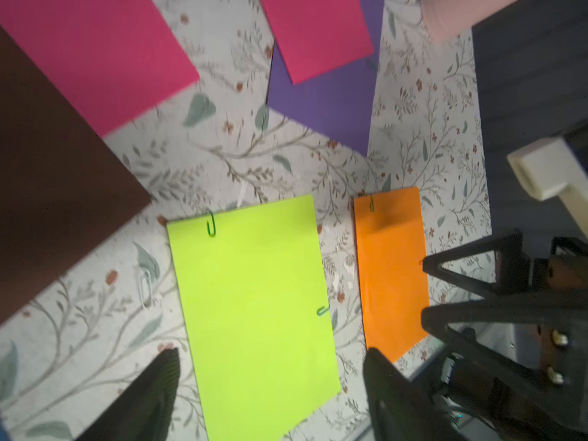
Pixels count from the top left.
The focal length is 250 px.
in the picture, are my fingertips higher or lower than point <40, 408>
higher

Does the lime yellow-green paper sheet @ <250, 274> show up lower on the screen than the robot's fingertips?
no

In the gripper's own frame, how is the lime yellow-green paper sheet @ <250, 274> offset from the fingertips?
left 1.6 cm / down 5.6 cm / forward 11.9 cm

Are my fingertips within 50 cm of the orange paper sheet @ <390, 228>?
yes

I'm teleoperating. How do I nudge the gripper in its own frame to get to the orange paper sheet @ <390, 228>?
right 16.2 cm / down 7.1 cm / forward 22.7 cm

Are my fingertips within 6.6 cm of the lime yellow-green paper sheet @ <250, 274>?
no

